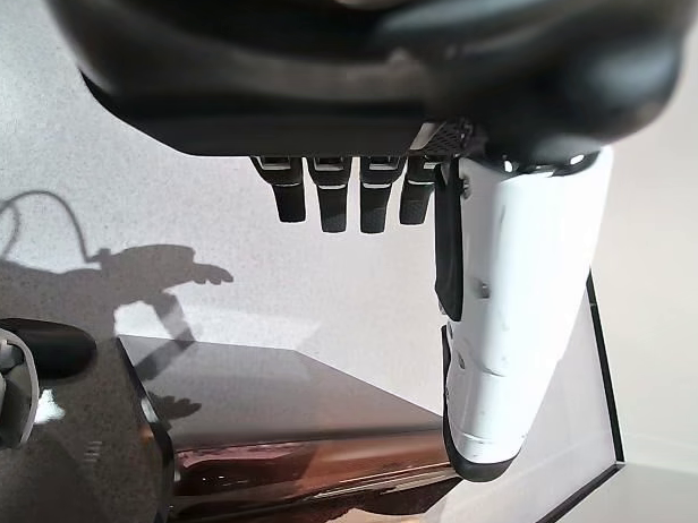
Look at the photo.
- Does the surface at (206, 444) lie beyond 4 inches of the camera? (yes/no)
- Yes.
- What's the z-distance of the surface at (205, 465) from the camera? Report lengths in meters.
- 0.191 meters.
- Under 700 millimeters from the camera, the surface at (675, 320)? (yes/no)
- No.
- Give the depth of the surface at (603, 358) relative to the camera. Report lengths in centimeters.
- 143.1 centimeters.
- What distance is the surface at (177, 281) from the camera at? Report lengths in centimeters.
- 55.3 centimeters.
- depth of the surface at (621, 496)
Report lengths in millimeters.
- 1128 millimeters.
